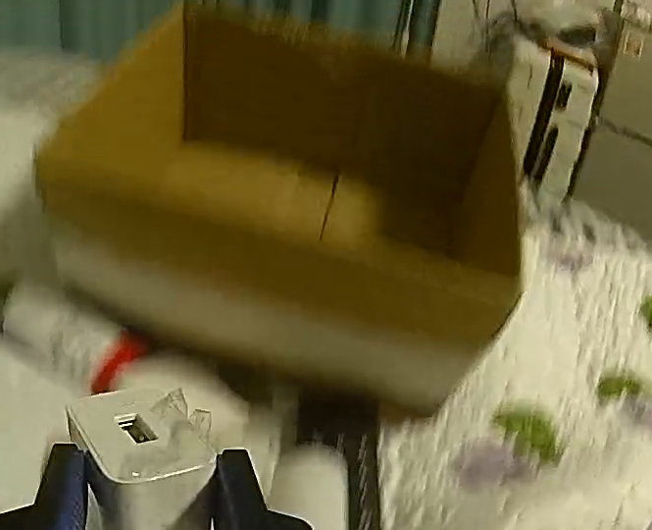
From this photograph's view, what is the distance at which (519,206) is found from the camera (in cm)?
28.3

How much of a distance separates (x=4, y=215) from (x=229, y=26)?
0.636 feet

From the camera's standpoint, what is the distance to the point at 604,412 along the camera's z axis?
33.1cm

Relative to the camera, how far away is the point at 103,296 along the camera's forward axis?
0.947 ft

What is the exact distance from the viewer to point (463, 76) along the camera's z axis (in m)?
0.366

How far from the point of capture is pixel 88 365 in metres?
0.276

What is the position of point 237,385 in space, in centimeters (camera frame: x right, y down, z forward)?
(-4.6, 6.4, 31.8)

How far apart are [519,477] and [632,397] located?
10.9cm

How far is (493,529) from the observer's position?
10.00 inches

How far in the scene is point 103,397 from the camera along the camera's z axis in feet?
0.417

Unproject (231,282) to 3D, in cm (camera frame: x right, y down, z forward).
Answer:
(-4.1, 0.8, 26.4)

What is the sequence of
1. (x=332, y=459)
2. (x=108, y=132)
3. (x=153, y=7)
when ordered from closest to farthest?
(x=332, y=459) → (x=108, y=132) → (x=153, y=7)

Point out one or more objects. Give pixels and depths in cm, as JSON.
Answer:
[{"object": "white USB charger", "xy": [151, 512], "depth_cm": 10.7}]

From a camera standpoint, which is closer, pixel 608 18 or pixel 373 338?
pixel 373 338

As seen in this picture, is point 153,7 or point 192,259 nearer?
point 192,259

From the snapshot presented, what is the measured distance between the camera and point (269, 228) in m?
0.240

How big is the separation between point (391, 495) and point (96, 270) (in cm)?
18.7

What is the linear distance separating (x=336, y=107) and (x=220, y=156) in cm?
9.4
